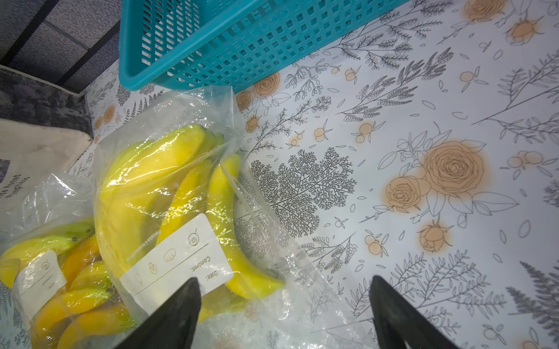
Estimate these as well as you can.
**Question:** what's the forward distance to the banana at pixel (251, 284) from the fingertips along the approach axis
In centimetres, please. Roughly is fine. Answer in JSON.
**Answer:** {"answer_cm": 6}

**Question:** How far is the fingertip position from the bag at pixel (177, 193)? In centimetres, please. Roughly is fine. Answer in JSON.
**Answer:** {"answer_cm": 14}

**Question:** Is the gripper lined up with the banana at pixel (251, 284) to within 3.4 cm? Answer in JSON.
**Answer:** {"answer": false}

